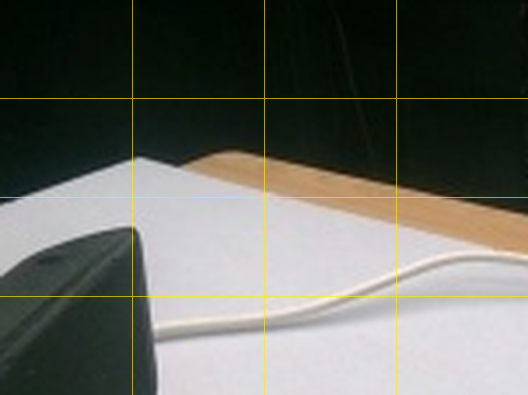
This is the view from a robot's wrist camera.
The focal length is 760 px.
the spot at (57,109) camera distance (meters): 1.3
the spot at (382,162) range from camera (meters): 1.8
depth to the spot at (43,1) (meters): 1.2
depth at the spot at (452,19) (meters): 1.6
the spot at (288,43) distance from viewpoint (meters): 1.6
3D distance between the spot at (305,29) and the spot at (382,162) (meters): 0.4
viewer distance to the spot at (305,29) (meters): 1.6
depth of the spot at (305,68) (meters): 1.7
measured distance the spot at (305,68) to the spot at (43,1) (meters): 0.6
